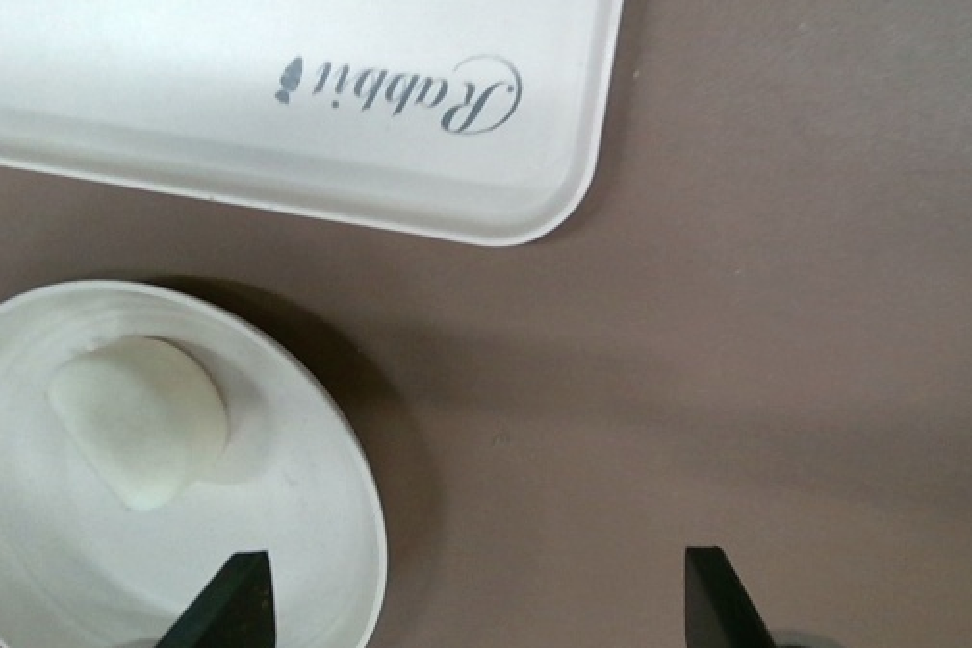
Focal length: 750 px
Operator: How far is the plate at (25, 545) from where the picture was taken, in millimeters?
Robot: 325
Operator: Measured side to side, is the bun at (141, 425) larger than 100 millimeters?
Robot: No
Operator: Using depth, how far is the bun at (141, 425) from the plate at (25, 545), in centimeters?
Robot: 12.1
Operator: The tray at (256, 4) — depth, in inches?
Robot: 10.1
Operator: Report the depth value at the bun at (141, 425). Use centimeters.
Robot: 26.4
